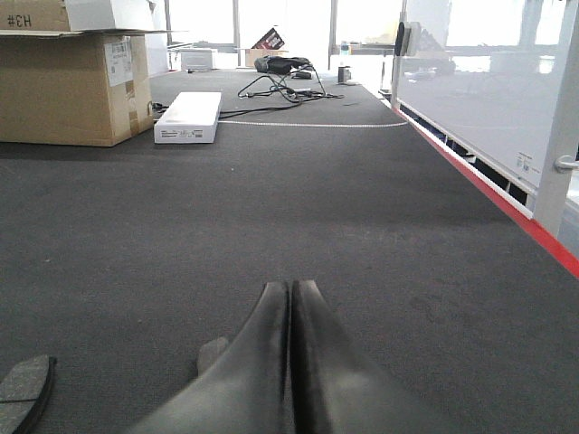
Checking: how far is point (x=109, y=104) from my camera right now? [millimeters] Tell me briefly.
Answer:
About 1004 mm from the camera.
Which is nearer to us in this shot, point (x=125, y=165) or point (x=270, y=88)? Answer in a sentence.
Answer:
Point (x=125, y=165) is closer.
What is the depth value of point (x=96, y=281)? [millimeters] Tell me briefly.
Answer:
Depth: 491 mm.
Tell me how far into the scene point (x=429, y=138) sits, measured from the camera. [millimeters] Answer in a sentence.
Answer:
It's 1175 mm away.
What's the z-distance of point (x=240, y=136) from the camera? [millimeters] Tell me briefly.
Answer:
Looks like 1185 mm.
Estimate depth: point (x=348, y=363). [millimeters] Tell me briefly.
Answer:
83 mm or so.
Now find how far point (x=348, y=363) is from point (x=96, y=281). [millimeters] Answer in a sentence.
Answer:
My estimate is 468 mm.
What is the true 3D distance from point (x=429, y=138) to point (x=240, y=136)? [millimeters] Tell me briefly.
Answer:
Approximately 498 mm.
